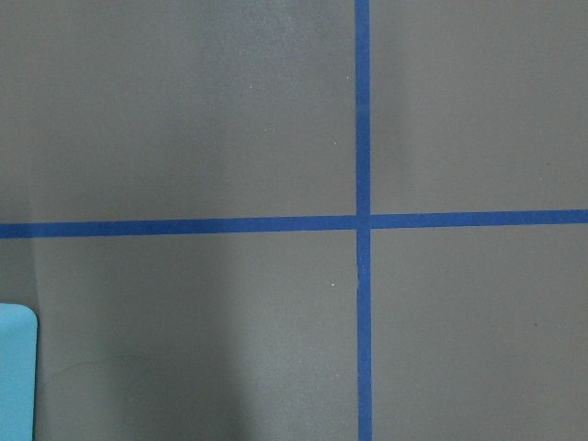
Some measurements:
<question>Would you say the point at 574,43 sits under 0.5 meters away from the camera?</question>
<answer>Yes</answer>
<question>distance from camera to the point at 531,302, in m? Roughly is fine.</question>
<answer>Approximately 0.31 meters</answer>
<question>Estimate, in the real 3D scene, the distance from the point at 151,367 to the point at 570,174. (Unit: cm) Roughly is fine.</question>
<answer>Approximately 33 centimeters</answer>
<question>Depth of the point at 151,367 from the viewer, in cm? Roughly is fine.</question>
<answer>Approximately 30 centimeters</answer>
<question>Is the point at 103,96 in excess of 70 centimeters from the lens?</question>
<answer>No</answer>
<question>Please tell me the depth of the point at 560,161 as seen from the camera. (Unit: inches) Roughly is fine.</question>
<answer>Approximately 12 inches</answer>
